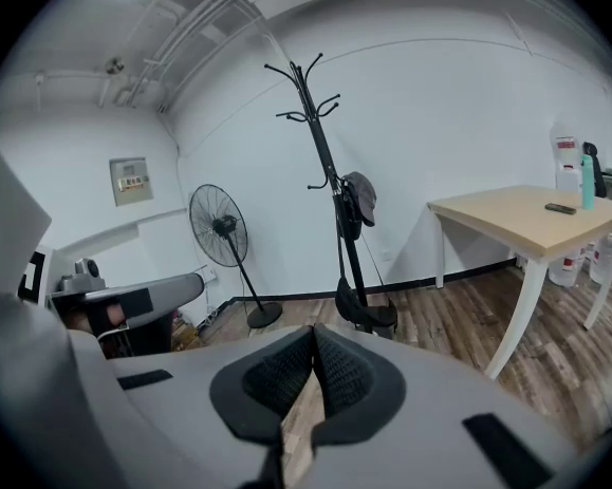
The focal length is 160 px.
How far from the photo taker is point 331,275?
5.306 ft

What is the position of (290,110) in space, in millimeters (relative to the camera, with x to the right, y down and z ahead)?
(-148, -1223, 1217)

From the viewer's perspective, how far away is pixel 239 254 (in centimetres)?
160.2

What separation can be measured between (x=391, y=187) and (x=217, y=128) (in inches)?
76.53

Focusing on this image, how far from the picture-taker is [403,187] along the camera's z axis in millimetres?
1139

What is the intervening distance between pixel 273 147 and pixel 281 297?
1672 millimetres

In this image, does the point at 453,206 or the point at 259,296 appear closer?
the point at 453,206

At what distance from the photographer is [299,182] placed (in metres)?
1.414

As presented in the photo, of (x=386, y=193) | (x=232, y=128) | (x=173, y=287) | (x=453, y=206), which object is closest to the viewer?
(x=173, y=287)

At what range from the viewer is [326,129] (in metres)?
1.185

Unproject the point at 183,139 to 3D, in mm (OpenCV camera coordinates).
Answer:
(-1698, -1449, 1684)

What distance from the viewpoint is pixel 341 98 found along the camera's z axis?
105.4cm

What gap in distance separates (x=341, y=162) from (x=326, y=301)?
1.383 metres

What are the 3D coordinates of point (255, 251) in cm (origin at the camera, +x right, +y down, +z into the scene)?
(-59.4, 8.7, 184.0)

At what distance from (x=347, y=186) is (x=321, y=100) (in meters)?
1.000

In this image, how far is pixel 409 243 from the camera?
125.3 centimetres

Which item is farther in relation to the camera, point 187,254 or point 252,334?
point 187,254

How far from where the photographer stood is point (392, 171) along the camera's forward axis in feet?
3.702

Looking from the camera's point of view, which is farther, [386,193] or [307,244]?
[307,244]

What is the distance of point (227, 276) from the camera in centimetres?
219.0

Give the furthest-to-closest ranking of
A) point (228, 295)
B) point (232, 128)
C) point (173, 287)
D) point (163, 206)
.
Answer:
point (228, 295)
point (163, 206)
point (232, 128)
point (173, 287)

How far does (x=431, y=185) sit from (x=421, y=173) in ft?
0.420

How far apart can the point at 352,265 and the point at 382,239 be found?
648mm
